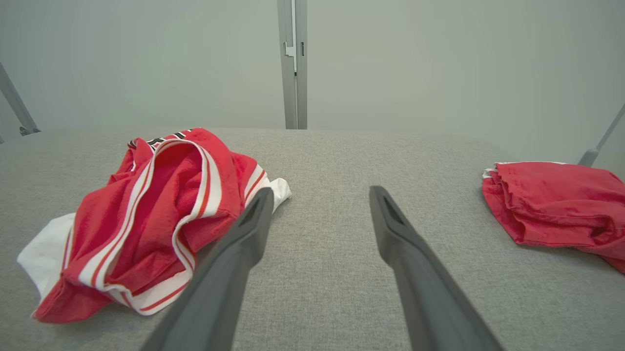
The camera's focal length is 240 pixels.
What's the camera depth reading for the spot at (309,306)? Use centimeters.
19
Checking: how far is the spot at (448,75) from my camera right now? Use centimeters.
63
In this image, which is closer: the spot at (329,185) or the spot at (522,279)?
spot at (522,279)
Let me know the depth of the spot at (416,139). Use centimeters.
43
Camera-to-spot at (348,90) range? Use centimeters.
67
What is the depth value of the spot at (575,64)? Use centimeters.
59
